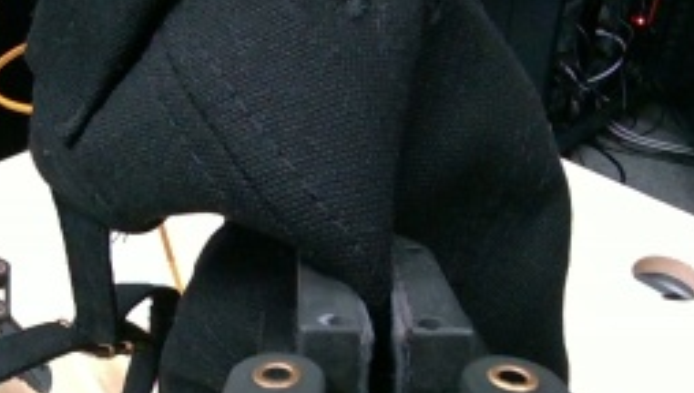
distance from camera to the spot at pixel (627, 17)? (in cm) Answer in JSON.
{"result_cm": 184.3}

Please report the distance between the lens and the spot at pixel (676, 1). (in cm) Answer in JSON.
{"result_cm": 184.5}

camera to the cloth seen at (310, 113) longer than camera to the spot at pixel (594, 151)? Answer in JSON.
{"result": false}

